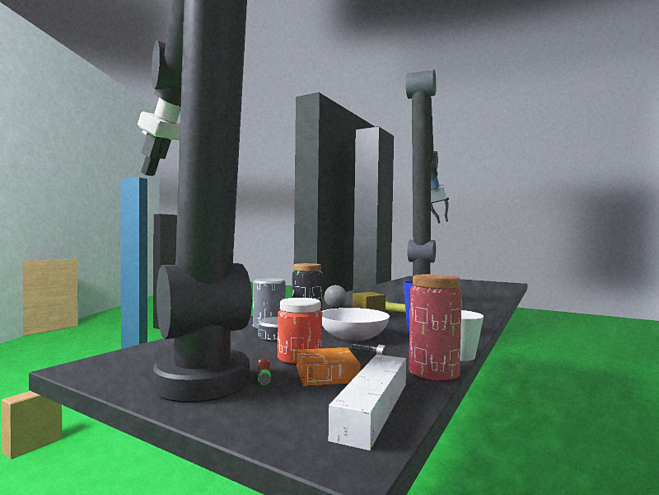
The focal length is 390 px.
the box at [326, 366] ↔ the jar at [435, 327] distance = 16.8cm.
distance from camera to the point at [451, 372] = 57.7cm.
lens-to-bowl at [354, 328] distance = 75.9cm.
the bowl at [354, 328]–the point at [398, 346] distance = 9.4cm.
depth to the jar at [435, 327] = 57.2cm.
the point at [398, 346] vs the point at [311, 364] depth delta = 20.4cm.
